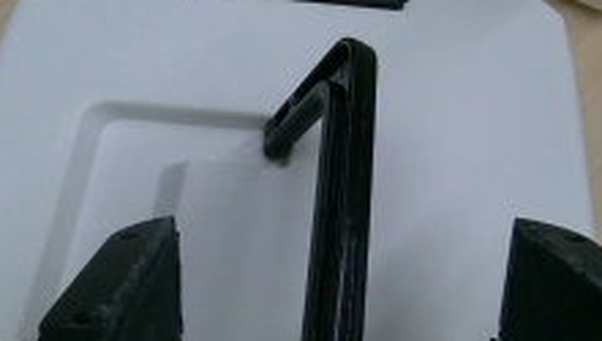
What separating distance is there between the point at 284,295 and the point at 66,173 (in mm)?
69

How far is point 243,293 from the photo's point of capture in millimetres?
147

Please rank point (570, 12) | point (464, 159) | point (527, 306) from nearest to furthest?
point (527, 306)
point (464, 159)
point (570, 12)

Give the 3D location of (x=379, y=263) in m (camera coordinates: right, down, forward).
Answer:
(0.021, 0.024, 0.153)

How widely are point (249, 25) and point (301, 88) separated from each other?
0.151ft

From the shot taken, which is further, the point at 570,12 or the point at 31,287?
the point at 570,12

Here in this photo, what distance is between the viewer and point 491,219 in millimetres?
159

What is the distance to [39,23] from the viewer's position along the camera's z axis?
184 millimetres

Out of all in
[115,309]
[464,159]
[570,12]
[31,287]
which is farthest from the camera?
[570,12]

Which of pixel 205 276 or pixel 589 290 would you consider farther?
pixel 205 276

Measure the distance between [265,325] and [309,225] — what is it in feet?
0.10

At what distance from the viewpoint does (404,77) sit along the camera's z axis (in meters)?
0.18

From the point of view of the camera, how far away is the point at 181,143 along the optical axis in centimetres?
16.9

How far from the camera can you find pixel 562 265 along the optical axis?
0.08 metres

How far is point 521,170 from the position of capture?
0.17 metres

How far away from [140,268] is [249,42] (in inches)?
4.53

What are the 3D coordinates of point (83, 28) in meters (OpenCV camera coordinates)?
(-0.067, -0.043, 0.183)

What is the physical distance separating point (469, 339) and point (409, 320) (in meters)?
0.01

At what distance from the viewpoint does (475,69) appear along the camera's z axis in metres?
0.18

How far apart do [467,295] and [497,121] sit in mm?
54

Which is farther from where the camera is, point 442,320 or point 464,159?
point 464,159

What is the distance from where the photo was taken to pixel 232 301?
0.15 m

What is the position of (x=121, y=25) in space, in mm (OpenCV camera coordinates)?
(-55, -44, 184)
